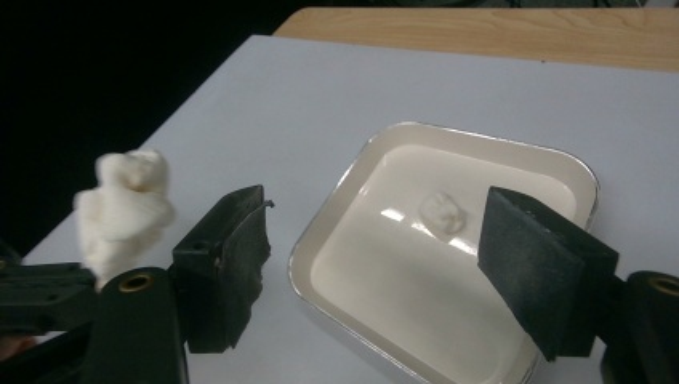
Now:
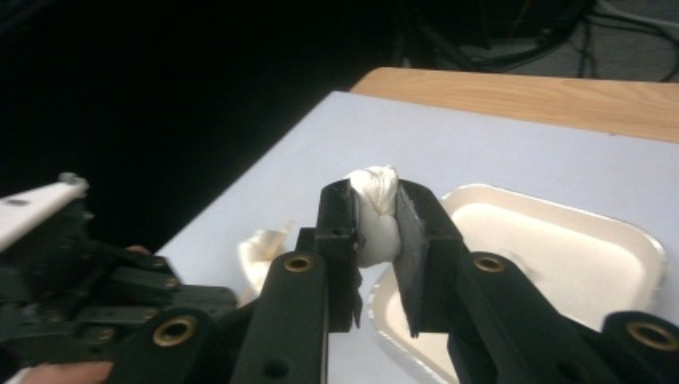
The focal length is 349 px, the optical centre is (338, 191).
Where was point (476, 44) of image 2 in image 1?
out of view
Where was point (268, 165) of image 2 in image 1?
[180, 122]
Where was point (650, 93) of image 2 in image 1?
[578, 19]
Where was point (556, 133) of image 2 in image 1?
[487, 64]
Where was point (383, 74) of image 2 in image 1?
[307, 15]
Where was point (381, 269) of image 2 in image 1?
[305, 226]
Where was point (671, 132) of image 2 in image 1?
[598, 57]
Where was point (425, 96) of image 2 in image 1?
[352, 36]
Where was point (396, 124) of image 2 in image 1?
[320, 65]
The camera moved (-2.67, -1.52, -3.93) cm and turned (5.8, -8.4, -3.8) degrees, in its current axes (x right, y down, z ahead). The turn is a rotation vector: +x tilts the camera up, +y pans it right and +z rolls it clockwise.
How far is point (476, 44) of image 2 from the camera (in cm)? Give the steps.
Match in image 1: out of view, so can't triangulate
Depth ≈ 144.6 cm
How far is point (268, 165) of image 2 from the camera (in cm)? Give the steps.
Match in image 1: (180, 122)
Lens distortion: small
Without the rotation = (180, 122) rotated by (-5.8, 8.4, 3.8) degrees = (243, 153)
Disparity in x = 243 − 268 = -25 px
Pixels from centre = 243 − 338 = -95 px
Depth = (focal length × move right − pixels from centre × move ahead) / disparity = (349 × (-2.67) − (-95) × (-3.93)) / (-25) = (-931.83 − 373.35) / (-25) = -1305.18 / (-25) = 52.2 cm
